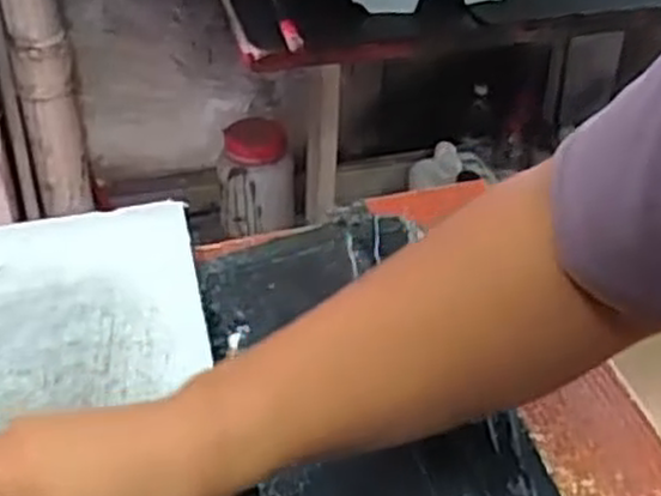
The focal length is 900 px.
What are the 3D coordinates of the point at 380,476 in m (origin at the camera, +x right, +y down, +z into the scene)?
(0.025, 0.111, 0.454)

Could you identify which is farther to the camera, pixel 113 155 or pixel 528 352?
pixel 113 155

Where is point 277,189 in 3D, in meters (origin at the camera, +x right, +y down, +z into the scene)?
(-0.125, -0.138, 2.110)

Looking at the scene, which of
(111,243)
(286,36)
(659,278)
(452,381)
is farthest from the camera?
(286,36)

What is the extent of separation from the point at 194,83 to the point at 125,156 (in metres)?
0.250

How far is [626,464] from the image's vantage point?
0.453 meters

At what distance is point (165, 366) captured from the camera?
476 mm

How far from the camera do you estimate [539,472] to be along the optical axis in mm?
437

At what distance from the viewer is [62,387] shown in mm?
462

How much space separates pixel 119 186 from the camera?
2167 mm

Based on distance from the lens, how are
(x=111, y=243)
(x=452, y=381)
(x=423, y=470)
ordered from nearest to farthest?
(x=452, y=381) → (x=423, y=470) → (x=111, y=243)

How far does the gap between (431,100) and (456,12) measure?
2.227 feet

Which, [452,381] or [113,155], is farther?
[113,155]

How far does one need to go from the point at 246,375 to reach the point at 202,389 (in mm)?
19

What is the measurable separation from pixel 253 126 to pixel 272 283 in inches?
61.47

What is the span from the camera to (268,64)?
1393 millimetres

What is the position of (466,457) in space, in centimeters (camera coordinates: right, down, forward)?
(6.7, 10.1, 45.0)

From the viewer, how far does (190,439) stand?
363 mm

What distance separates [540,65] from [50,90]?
110.8cm

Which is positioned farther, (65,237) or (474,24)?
(474,24)

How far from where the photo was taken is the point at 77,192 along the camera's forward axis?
6.452ft

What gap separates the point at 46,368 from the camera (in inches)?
18.65

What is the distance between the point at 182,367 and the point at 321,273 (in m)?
0.119
